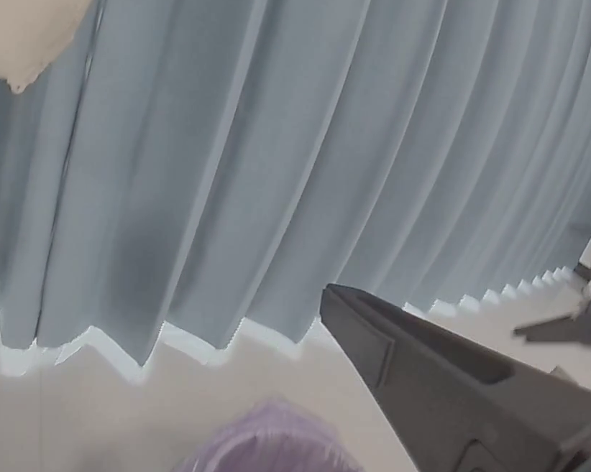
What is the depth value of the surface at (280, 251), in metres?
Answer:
0.864 m
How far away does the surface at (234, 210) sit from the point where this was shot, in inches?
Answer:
27.4 in
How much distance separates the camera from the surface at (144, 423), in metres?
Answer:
0.642 m
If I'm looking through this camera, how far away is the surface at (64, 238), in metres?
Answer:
0.492 m
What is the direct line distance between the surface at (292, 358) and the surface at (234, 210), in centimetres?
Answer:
45.1 cm
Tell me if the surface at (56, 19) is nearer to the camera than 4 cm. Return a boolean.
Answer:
false
